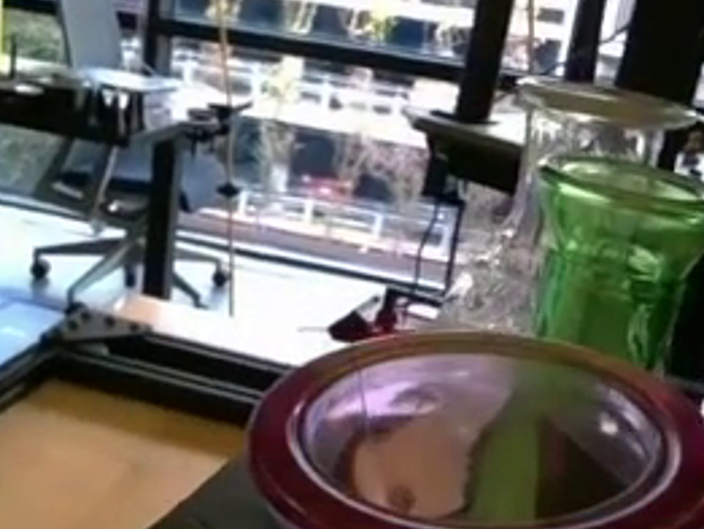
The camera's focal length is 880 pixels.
farther item, point <136, 468> vs point <279, 230>	point <279, 230>
point <325, 522> z distance from camera (centimeters)	7
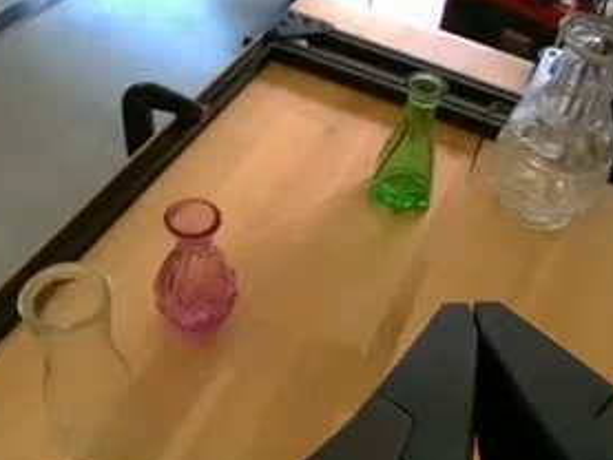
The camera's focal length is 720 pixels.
farther item, point <510, 301> vs point <266, 5>	point <266, 5>
point <107, 47> z distance from camera (centimeters)	225
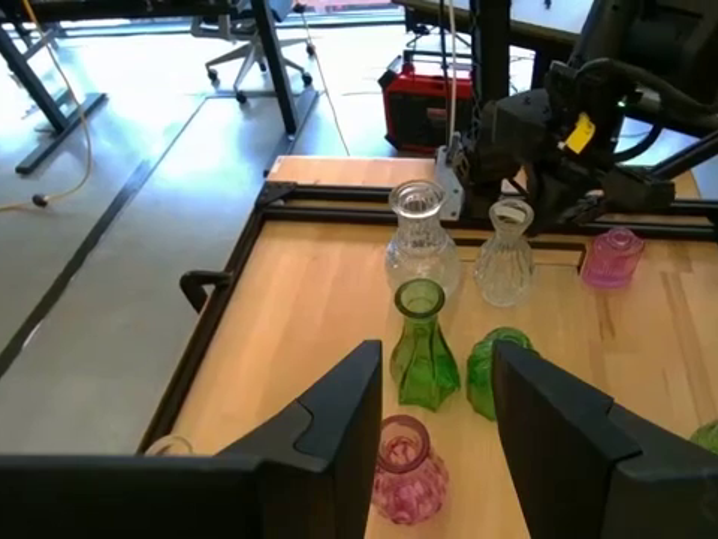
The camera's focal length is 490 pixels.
farther item, point <193, 126> vs point <658, 297>	point <193, 126>
point <346, 455> z distance from camera (centimeters)	6
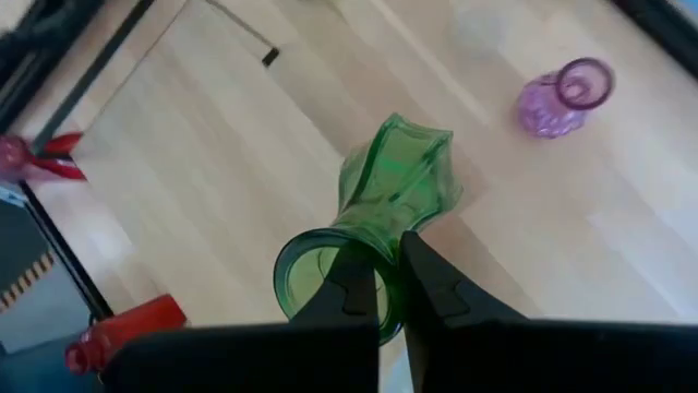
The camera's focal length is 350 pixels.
farther item, point <105, 87> vs point <541, 288>	point <105, 87>
point <145, 271> z distance from camera (centimeters)	50
